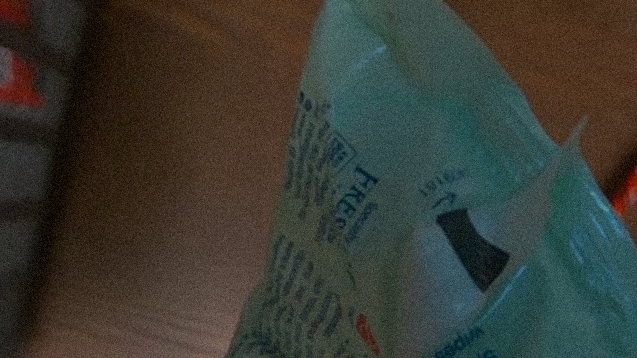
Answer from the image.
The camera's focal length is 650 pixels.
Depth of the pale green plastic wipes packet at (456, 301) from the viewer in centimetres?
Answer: Close to 7.0 cm.
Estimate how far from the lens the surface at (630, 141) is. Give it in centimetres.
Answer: It's roughly 37.6 cm from the lens.
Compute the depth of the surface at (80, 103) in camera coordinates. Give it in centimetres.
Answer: Close to 39.9 cm.
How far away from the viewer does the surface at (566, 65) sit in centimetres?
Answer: It's roughly 37.9 cm from the lens.
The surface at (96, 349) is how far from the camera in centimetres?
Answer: The camera is 39.4 cm from the surface at (96, 349).
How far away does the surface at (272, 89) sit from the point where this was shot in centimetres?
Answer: Estimated at 39.0 cm.
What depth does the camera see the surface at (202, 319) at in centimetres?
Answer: Somewhere near 39.1 cm.
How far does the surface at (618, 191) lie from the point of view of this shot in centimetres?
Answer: The camera is 37.1 cm from the surface at (618, 191).
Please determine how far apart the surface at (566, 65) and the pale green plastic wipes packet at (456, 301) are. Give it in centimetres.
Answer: Close to 34.8 cm.
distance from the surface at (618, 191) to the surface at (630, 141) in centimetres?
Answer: My estimate is 3.3 cm.
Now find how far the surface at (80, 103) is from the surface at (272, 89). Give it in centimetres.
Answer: Roughly 10.7 cm in a straight line.
